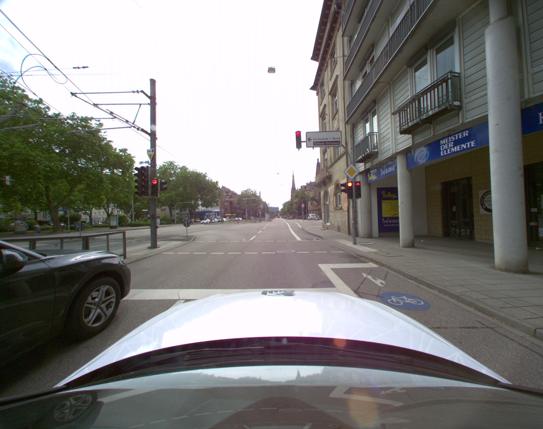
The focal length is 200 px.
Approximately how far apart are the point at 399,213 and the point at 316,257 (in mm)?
4395

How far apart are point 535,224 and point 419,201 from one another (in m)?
4.58

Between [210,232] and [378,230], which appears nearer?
[378,230]

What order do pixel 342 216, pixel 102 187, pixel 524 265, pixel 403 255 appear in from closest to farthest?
pixel 524 265
pixel 403 255
pixel 342 216
pixel 102 187

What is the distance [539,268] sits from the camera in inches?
187

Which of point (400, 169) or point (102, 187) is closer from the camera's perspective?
point (400, 169)

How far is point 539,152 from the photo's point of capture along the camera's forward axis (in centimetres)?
685

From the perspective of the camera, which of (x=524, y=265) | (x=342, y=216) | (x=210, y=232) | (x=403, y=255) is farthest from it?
(x=210, y=232)

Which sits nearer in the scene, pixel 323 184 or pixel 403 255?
pixel 403 255

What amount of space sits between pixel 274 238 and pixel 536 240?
12206 mm

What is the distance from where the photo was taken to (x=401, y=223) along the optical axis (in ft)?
27.9

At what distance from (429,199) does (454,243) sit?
13.4 ft

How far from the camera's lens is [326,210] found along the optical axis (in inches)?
827

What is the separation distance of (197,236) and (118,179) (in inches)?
1089

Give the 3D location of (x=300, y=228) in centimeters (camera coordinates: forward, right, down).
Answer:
(2502, 313, 180)

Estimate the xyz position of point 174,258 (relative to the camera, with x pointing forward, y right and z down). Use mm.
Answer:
(7263, -3619, 1582)

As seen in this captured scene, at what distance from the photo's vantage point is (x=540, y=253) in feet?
20.4

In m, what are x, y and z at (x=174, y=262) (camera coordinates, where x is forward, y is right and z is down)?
(6.68, -3.33, 1.60)

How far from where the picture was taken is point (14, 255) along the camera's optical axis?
5.94 ft

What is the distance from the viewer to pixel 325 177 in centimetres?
1781

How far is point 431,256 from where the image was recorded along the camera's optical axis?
21.0 ft

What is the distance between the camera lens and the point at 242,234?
1675cm

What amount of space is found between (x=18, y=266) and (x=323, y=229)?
18.9 metres
